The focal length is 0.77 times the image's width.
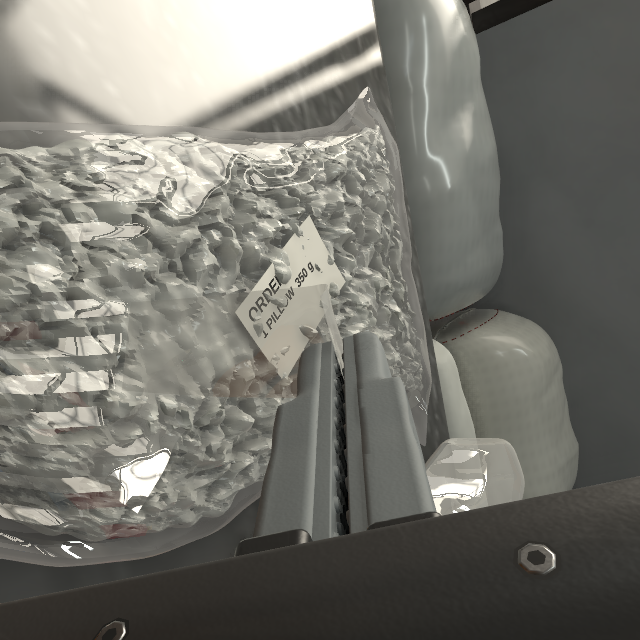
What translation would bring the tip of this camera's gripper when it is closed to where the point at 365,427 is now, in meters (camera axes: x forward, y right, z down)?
(-0.048, 0.001, 0.008)

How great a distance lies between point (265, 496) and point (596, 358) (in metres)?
1.094

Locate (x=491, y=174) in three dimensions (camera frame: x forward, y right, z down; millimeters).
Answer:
(835, 287, -243)

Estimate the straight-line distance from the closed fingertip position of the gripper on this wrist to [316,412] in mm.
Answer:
40

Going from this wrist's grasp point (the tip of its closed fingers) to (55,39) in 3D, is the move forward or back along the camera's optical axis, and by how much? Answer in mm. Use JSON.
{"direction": "forward", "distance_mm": 166}

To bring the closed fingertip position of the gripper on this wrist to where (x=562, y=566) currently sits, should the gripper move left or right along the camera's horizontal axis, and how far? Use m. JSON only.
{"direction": "right", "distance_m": 0.017}

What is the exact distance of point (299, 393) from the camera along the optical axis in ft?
0.413

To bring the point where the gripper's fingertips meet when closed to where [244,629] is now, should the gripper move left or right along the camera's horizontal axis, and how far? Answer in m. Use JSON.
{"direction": "left", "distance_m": 0.016}

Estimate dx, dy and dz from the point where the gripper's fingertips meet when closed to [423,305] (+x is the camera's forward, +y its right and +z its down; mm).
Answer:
(553, 138, -35)

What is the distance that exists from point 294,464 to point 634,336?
1072 mm

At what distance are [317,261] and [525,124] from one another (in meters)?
0.780

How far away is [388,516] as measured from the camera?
8.0 centimetres

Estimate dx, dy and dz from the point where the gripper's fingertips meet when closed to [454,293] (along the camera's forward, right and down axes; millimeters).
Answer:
(669, 213, -58)

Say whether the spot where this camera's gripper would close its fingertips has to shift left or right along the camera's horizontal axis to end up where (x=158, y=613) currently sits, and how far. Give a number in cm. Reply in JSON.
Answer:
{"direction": "left", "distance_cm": 2.8}

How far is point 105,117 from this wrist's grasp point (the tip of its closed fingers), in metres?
0.288

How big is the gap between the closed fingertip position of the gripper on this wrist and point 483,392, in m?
0.787

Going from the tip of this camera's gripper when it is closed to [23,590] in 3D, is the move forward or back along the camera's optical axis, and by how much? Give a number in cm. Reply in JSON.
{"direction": "forward", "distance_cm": 12.5}

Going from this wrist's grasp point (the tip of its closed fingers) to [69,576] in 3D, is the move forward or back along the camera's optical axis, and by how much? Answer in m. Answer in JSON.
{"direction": "forward", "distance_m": 0.145}

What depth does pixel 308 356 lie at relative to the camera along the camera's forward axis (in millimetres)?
141

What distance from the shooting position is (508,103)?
1019 mm
